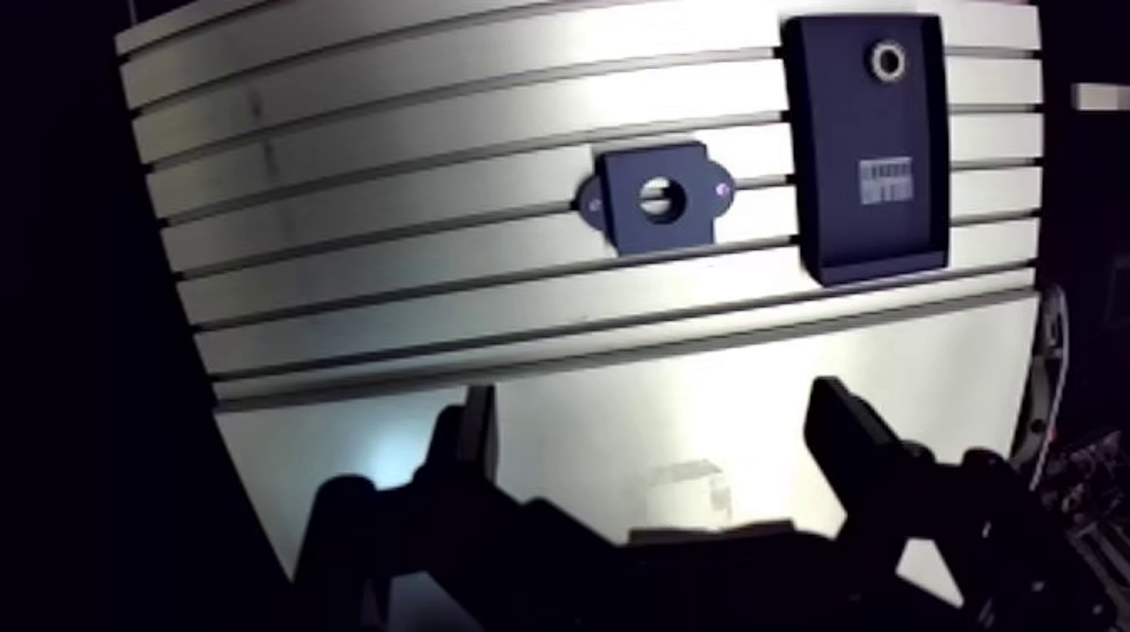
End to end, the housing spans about 124 mm.
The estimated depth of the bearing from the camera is 422 mm.
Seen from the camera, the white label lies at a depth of 460 mm.
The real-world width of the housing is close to 76 mm.
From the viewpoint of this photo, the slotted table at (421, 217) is 484 mm away.
